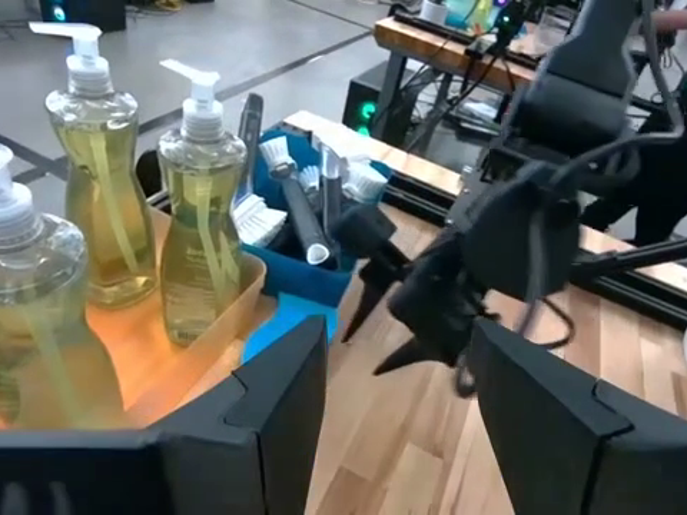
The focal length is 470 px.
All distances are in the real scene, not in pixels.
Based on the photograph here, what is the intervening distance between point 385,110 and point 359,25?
2866 millimetres

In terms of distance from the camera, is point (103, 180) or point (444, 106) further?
point (444, 106)

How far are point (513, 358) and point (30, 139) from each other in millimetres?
2483

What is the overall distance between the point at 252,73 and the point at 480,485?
10.066 ft

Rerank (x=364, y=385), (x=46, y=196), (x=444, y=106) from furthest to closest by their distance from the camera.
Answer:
(x=444, y=106)
(x=46, y=196)
(x=364, y=385)

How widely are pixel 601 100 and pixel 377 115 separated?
165.8 centimetres

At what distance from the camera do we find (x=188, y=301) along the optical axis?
0.411 m

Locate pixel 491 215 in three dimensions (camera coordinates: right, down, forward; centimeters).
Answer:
(8.3, -2.4, 25.5)

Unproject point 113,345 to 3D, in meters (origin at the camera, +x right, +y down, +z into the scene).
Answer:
(-0.209, 0.081, 0.432)

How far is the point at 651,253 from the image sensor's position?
580 millimetres

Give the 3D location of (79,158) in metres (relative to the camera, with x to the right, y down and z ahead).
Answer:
(-0.207, -0.078, 0.373)

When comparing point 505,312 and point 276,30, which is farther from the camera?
point 276,30

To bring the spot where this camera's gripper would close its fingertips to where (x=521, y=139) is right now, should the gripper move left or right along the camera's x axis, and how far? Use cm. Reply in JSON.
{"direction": "right", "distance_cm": 10.7}

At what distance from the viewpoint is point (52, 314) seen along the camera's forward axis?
0.797 ft

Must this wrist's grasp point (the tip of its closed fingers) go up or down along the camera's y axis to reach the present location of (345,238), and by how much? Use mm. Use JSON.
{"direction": "up", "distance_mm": 35}

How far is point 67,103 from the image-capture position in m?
0.350

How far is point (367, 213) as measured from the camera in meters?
0.377

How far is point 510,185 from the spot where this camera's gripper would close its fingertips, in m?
0.173

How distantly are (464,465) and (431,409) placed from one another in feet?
0.192

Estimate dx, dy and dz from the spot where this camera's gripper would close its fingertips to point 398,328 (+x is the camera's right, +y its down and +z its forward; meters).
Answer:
(0.047, 0.059, 0.408)

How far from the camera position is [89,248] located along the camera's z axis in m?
0.422

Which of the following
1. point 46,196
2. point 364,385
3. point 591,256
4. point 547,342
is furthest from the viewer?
point 46,196

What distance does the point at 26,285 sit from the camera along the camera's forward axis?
227 millimetres

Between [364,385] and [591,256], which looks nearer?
[364,385]

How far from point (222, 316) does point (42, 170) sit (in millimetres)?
1932

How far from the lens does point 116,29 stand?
10.481 ft

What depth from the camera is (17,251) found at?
227 millimetres
